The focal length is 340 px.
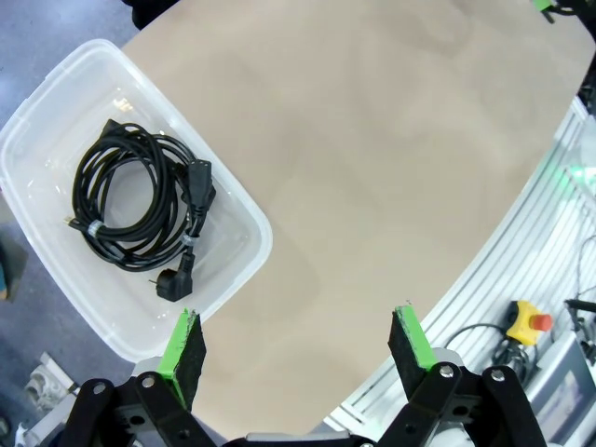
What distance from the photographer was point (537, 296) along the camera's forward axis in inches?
25.37

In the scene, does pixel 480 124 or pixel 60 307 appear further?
pixel 60 307

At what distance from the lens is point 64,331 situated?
1.21 meters

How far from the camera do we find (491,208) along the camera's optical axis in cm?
46.7

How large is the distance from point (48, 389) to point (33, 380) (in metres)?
0.10

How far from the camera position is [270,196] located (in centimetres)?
42.9

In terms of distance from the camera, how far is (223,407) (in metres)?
0.42

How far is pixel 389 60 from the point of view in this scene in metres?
0.45

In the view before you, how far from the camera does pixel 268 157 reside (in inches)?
16.91

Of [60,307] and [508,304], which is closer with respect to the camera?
[508,304]

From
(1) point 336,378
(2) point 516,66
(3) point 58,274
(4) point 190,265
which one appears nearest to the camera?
(3) point 58,274

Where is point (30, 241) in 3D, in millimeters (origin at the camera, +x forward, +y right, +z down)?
(283, -286, 13)

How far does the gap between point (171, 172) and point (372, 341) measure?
1.118 feet

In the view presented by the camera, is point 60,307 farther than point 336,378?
Yes

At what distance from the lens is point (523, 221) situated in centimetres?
63.8

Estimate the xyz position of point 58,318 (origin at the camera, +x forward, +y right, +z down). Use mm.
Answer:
(1208, -1064, 393)

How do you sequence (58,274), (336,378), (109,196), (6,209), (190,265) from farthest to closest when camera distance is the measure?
(6,209)
(336,378)
(109,196)
(190,265)
(58,274)

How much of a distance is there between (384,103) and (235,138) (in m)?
0.21

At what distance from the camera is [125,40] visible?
4.164 feet

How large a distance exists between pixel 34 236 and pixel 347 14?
519 millimetres

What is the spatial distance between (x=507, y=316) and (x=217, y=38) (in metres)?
0.77

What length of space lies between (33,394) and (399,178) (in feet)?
5.66

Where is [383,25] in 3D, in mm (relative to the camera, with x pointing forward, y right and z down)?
(449, 135, -319)
